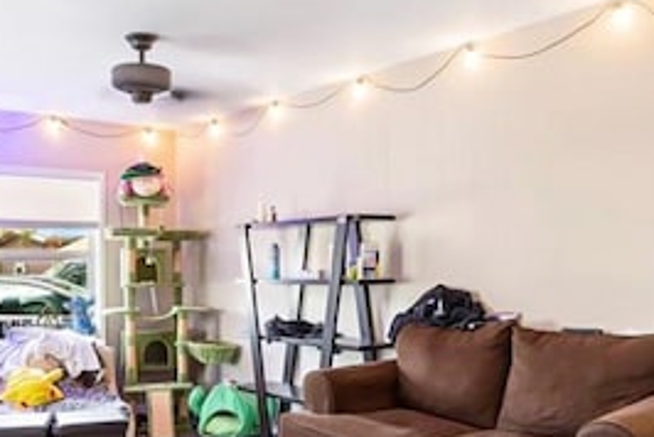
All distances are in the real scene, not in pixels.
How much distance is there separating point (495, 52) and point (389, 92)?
753 millimetres

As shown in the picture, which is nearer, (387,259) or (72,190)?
(387,259)

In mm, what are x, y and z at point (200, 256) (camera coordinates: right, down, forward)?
(-1053, 320, 5980)

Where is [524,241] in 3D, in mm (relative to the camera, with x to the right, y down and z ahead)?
(969, 123, 3718)

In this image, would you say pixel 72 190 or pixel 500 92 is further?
pixel 72 190

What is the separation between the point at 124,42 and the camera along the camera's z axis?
383 cm

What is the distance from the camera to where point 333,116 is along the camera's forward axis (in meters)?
4.81

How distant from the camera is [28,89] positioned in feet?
15.5

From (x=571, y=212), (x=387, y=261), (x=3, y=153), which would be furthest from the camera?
(x=3, y=153)

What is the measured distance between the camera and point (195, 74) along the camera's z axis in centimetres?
453

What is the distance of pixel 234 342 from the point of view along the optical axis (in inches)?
218

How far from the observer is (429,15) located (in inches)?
142

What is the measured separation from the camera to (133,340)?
212 inches

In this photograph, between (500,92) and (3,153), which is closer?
(500,92)

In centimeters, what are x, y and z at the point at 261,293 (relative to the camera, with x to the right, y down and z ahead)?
(-49, 55, 530)

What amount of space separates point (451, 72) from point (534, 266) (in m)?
1.17

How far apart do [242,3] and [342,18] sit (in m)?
0.52

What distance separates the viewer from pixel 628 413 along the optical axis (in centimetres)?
260

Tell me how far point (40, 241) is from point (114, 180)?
755mm

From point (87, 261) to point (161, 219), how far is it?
2.28 feet

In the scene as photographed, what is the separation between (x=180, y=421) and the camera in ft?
17.5

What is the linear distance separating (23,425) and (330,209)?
7.39 ft

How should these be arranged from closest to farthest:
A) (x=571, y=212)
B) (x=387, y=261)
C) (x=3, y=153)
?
(x=571, y=212) → (x=387, y=261) → (x=3, y=153)
